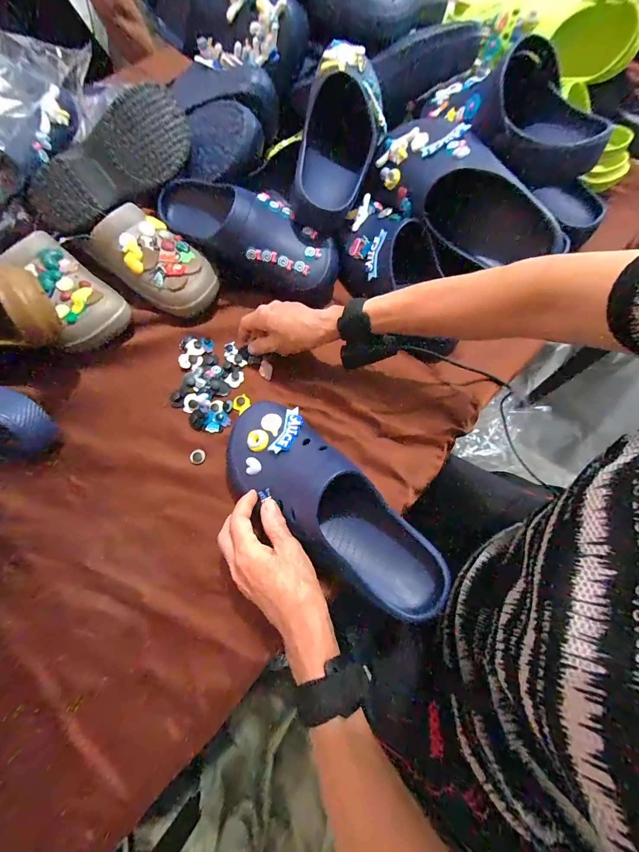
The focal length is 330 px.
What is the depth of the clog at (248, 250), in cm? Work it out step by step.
Edge pixels: (165, 187), (331, 298)
Actual size ≈ 29.8 cm
Apparent size = √((331 - 165)² + (298 - 187)²) = 200 px
Depth = focal length × actual size / apparent size = 330 × 29.8 / 200 = 49.2 cm
